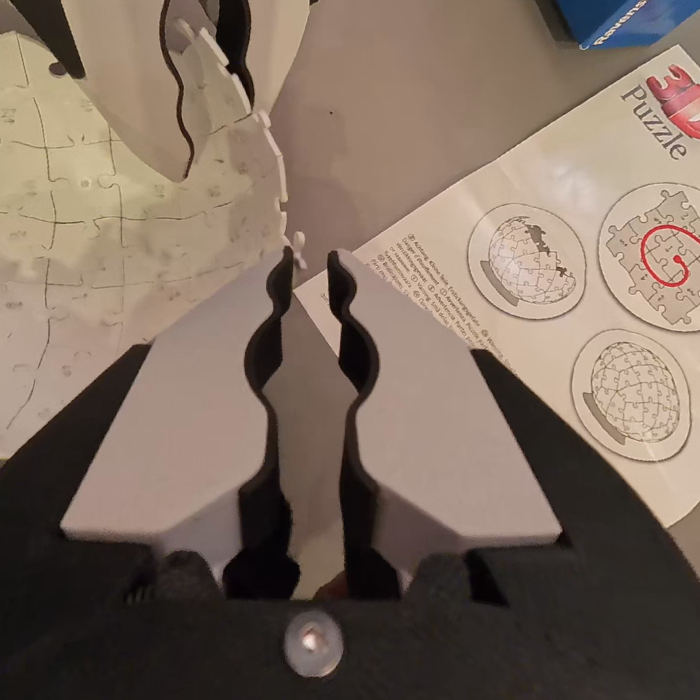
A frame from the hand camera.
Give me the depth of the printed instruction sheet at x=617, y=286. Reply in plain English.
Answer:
The printed instruction sheet at x=617, y=286 appears at a camera distance of 8.4 inches.
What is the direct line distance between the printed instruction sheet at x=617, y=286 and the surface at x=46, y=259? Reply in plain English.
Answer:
Measured point to point, the printed instruction sheet at x=617, y=286 and the surface at x=46, y=259 are 8.8 inches apart.
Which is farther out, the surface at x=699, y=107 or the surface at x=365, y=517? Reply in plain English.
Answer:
Of the surface at x=699, y=107 and the surface at x=365, y=517, the one sitting further away is the surface at x=699, y=107.
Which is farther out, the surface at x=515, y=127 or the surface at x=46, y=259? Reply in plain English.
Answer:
Of the surface at x=515, y=127 and the surface at x=46, y=259, the more distant from the viewpoint is the surface at x=515, y=127.
